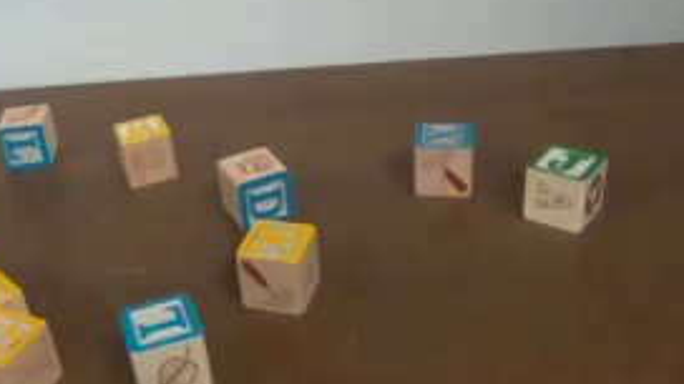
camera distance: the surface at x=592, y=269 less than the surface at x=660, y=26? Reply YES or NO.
YES
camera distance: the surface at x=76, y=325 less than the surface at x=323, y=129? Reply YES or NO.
YES
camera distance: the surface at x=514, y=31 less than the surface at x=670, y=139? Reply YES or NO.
NO
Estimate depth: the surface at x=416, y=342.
About 36.3cm
